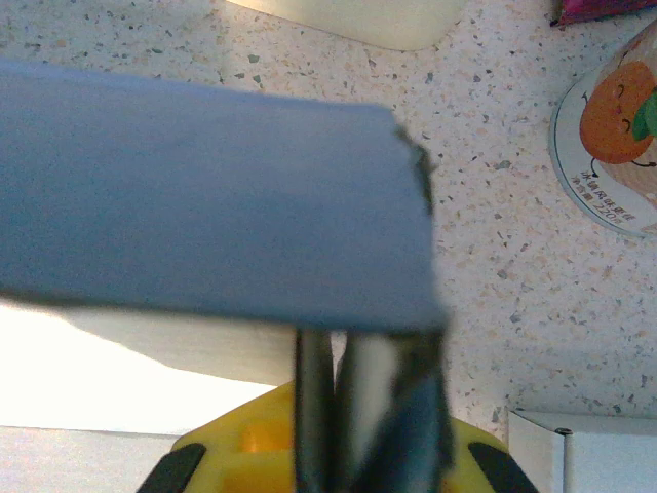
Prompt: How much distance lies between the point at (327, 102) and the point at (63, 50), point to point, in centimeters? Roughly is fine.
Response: I get 10 cm.

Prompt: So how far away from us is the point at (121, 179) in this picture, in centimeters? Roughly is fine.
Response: 14 cm.

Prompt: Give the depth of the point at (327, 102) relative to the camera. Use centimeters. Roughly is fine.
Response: Its depth is about 16 cm.

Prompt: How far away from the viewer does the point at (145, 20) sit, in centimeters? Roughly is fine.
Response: Looks like 16 cm.

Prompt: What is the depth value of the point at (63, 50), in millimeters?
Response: Depth: 154 mm.

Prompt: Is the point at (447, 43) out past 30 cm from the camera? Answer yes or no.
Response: no

